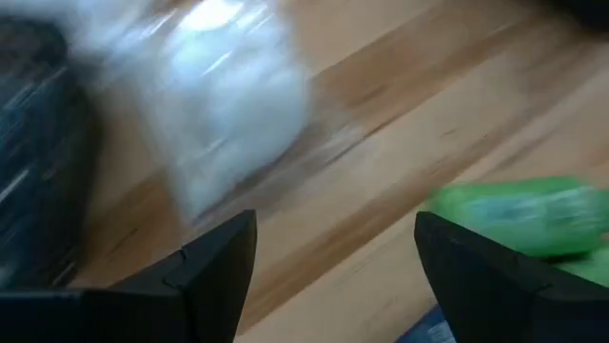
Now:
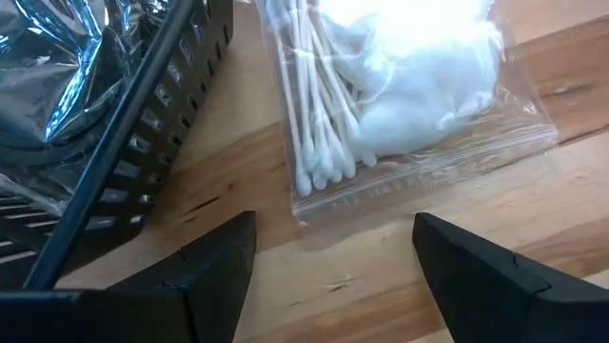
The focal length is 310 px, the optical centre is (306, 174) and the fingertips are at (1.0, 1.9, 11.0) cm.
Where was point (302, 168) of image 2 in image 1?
[185, 201]
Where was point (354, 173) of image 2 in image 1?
[222, 198]
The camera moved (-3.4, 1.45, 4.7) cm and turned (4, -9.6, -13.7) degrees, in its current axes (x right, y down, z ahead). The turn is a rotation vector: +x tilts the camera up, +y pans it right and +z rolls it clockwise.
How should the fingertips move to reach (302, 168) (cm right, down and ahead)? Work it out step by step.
Match in image 1: (185, 201)
Lens distortion: small
Corrected for the turn = (185, 201) rotated by (-4, 9.6, 13.7) degrees = (236, 199)
Shift in x = 236 − 302 = -66 px
Pixels from centre = 236 − 306 = -70 px
Depth = (focal length × move right − pixels from centre × move ahead) / shift = (310 × (-3.4) − (-70) × 4.7) / (-66) = (-1054 − (-329)) / (-66) = -725 / (-66) = 11.0 cm
Right of the camera = (x − centre x) × depth / focal length = (302 − 306) × 11.0 / 310 = -0.1 cm
Down from the camera = (y − centre y) × depth / focal length = (168 − 174) × 11.0 / 310 = -0.2 cm
Offset = (right, down, depth) − fingertips = (-0.1, -0.2, 11.0) − (1.0, 1.9, 11.0) = (-1.1, -2.1, 0.0) cm
Would the fingertips close on that exact spot? no
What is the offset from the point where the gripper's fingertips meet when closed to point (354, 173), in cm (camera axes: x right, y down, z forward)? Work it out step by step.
Match in image 1: (222, 198)
Lens distortion: small
Corrected for the turn = (222, 198) rotated by (-4, 9.6, 13.7) degrees = (269, 205)
Shift in x = 269 − 354 = -85 px
Pixels from centre = 269 − 306 = -37 px
Depth = (focal length × move right − pixels from centre × move ahead) / shift = (310 × (-3.4) − (-37) × 4.7) / (-85) = (-1054 − (-173.9)) / (-85) = -880.1 / (-85) = 10.4 cm
Right of the camera = (x − centre x) × depth / focal length = (354 − 306) × 10.4 / 310 = 1.6 cm
Down from the camera = (y − centre y) × depth / focal length = (173 − 174) × 10.4 / 310 = 0.0 cm
Offset = (right, down, depth) − fingertips = (1.6, 0.0, 10.4) − (1.0, 1.9, 11.0) = (0.6, -1.9, -0.6) cm
Would the fingertips close on that exact spot? no
